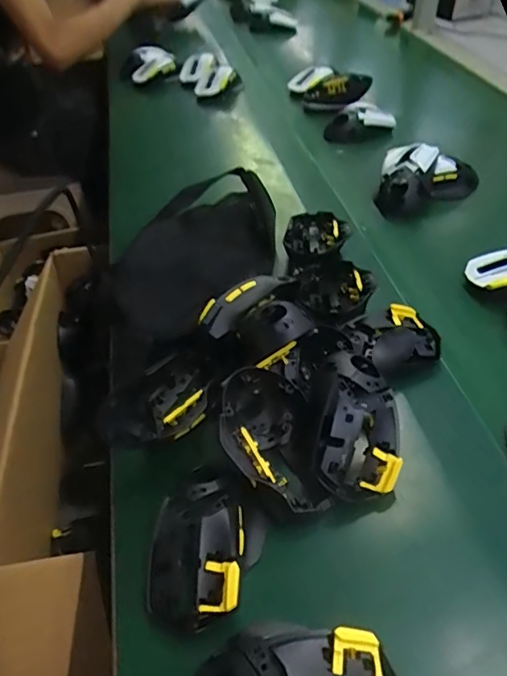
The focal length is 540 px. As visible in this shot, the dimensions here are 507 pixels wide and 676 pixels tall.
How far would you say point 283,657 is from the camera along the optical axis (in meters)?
0.298

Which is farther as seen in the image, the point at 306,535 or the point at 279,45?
the point at 279,45

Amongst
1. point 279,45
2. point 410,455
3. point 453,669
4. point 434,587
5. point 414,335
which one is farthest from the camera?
point 279,45

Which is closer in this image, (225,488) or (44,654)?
(225,488)

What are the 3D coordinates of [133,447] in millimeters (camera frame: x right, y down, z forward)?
(-94, 85, 420)

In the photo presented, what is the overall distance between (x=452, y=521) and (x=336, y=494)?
0.085m

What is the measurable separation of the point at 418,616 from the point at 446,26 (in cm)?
121.9

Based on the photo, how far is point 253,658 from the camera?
1.004 ft

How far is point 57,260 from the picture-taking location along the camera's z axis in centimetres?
80.6

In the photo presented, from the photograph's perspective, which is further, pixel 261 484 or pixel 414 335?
pixel 414 335

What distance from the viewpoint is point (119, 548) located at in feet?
1.367

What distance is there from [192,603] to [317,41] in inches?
102.54

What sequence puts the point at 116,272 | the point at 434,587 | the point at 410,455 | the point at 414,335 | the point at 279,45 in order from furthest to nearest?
the point at 279,45 → the point at 116,272 → the point at 414,335 → the point at 410,455 → the point at 434,587

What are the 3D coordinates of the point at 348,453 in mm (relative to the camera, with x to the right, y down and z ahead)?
(67, 82, 381)

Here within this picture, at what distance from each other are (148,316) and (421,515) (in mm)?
272

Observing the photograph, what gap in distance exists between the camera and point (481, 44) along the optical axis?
117.3 centimetres

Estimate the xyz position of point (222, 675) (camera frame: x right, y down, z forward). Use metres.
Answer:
(-0.018, 0.192, 0.305)

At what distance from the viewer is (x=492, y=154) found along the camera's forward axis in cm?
133.2

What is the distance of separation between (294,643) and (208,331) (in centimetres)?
24.7

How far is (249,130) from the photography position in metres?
0.823

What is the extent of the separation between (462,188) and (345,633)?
579 mm

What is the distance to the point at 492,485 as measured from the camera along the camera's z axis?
0.403 meters

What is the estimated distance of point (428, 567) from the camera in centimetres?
36.1
